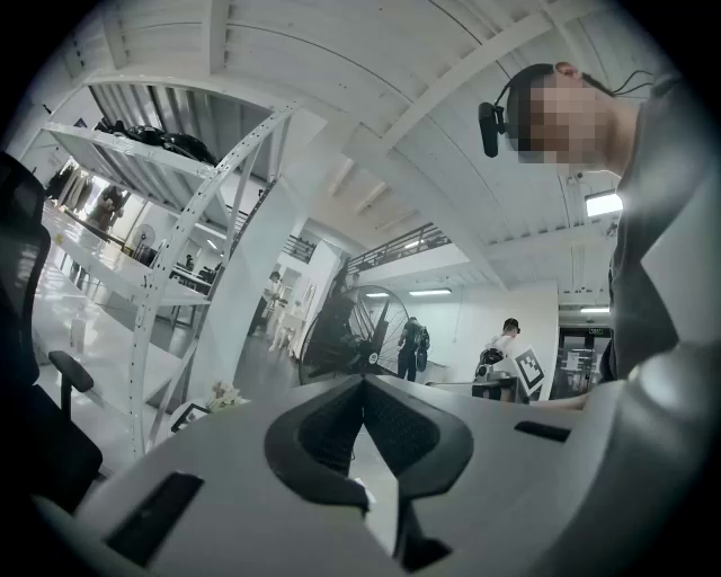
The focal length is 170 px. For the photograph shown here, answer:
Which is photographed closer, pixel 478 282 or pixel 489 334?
pixel 489 334

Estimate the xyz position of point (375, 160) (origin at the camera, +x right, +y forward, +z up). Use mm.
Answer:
(145, 1349, 1182)

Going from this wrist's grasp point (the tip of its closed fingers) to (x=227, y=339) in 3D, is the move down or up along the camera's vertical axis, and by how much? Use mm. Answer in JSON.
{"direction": "down", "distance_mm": 210}

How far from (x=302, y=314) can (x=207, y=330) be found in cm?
240.5

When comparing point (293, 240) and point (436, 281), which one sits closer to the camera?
point (436, 281)

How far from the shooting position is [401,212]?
4.46 metres

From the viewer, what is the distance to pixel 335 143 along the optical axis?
107.8 cm

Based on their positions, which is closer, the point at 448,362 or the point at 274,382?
the point at 274,382

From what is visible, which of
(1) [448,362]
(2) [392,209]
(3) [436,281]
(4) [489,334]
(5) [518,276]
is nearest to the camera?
(5) [518,276]

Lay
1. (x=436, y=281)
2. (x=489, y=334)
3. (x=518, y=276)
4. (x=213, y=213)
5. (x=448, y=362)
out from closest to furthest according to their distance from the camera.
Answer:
(x=213, y=213) → (x=518, y=276) → (x=489, y=334) → (x=448, y=362) → (x=436, y=281)

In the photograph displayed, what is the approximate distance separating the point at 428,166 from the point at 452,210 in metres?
0.60

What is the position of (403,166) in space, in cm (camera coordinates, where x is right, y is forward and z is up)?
(42.2, 140.6, 118.1)

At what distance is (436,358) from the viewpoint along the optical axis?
3164 millimetres

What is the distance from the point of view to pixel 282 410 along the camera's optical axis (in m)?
0.06

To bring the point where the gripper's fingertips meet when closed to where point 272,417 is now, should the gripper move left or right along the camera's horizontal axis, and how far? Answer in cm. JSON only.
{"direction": "left", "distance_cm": 4.6}

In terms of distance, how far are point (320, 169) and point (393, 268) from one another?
3.04 meters

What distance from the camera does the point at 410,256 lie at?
350.1 cm

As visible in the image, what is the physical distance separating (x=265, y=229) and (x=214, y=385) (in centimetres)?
81.1

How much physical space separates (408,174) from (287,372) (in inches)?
127.47

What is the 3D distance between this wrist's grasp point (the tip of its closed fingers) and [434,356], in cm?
372.9

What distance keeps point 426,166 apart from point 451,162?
0.804 feet

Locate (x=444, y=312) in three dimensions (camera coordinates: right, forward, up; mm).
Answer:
(1845, 3478, -530)

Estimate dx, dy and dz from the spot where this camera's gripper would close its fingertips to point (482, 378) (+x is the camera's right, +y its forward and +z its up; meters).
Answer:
(0.203, 0.126, -0.101)

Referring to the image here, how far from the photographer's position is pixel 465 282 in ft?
10.63

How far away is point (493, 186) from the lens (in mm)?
1271

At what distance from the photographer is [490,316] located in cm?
265.3

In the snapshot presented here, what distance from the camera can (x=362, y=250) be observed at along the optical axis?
5.53 m
